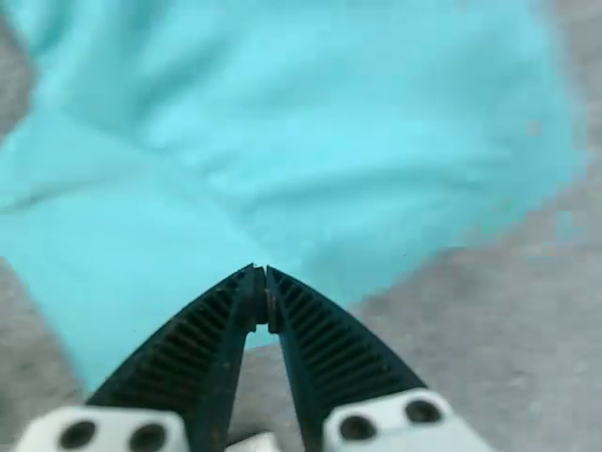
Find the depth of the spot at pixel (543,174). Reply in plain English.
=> It's about 20.0 centimeters away.
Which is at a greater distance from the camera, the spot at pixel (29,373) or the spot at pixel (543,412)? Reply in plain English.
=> Farther: the spot at pixel (543,412)
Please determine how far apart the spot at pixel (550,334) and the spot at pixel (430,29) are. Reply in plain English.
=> Around 18.0 centimeters.
